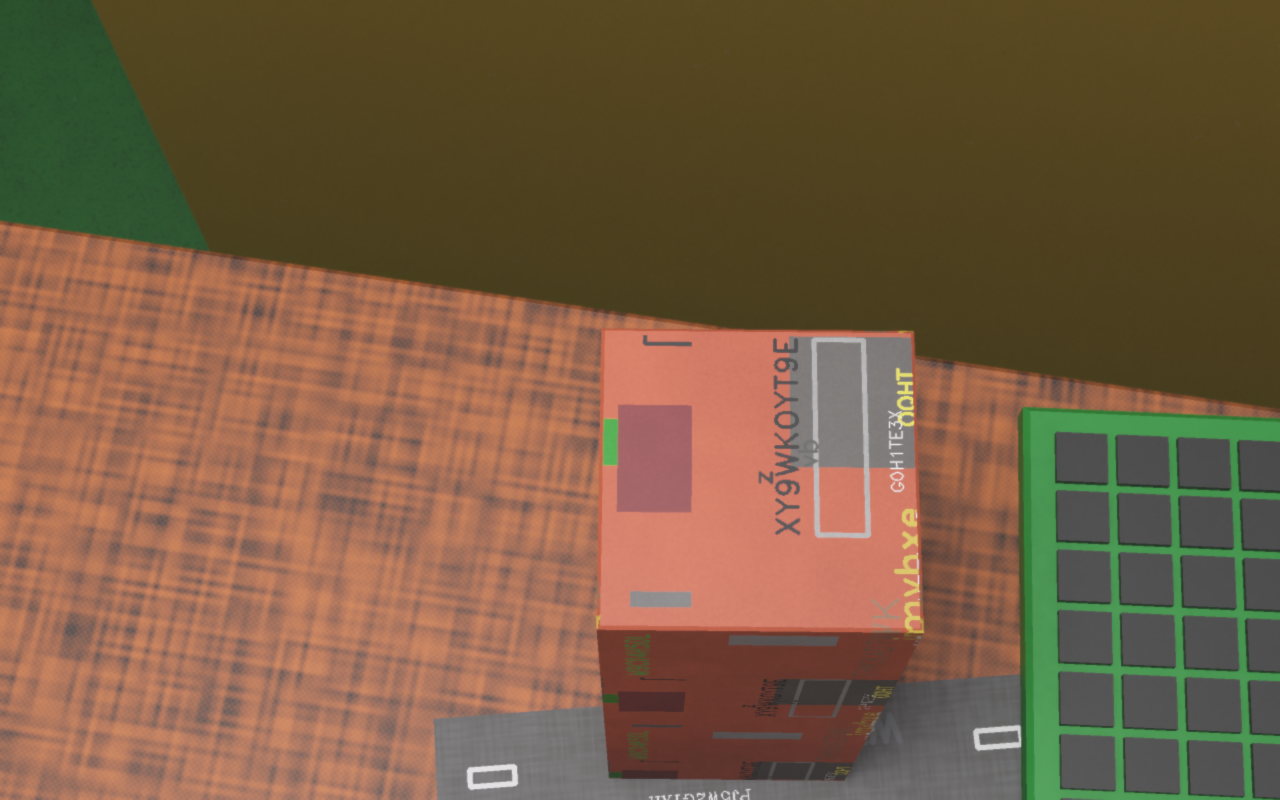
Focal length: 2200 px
lens-to-box seen at <754, 548> distance: 48.5 centimeters
depth at the spot at pixel <129, 700>: 67.7 centimeters
the box seen at <754, 548> ↔ the spot at pixel <1174, 381> distance: 81.0 centimeters
larger camera distance the spot at pixel <1062, 495> or the spot at pixel <1174, 381>: The spot at pixel <1174, 381>
